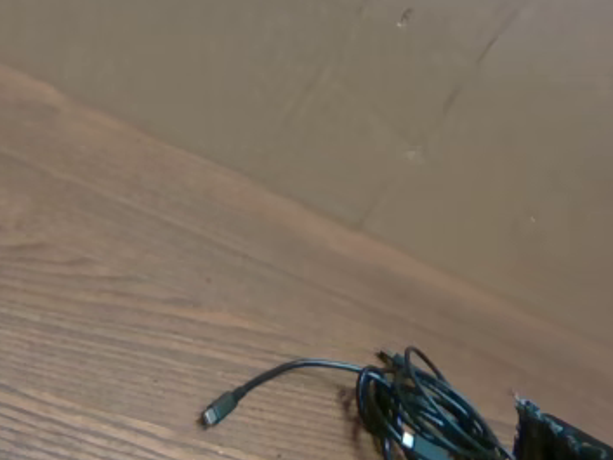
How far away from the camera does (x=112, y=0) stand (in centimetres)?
52.4

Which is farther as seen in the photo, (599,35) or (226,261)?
(599,35)

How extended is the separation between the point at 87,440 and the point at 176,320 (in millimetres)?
116

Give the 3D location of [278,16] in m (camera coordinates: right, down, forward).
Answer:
(-0.029, -0.211, 0.559)

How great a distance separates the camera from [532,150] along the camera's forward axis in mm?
688

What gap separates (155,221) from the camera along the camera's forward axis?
45.4cm

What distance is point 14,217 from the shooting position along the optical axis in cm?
35.9

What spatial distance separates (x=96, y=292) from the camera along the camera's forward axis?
34.8 cm

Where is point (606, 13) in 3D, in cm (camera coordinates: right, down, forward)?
(30.7, -22.3, 61.2)

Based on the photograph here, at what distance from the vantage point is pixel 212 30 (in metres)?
0.554

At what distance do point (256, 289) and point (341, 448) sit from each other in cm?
14.6

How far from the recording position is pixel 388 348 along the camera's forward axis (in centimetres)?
50.0

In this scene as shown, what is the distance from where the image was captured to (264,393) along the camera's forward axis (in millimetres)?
363

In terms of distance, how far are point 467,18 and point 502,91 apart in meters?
0.094

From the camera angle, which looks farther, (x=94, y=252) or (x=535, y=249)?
(x=535, y=249)

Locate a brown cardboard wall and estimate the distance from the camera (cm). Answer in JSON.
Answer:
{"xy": [212, 44], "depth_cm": 56.1}

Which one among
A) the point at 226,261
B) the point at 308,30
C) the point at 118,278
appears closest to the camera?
the point at 118,278

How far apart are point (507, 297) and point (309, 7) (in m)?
0.468
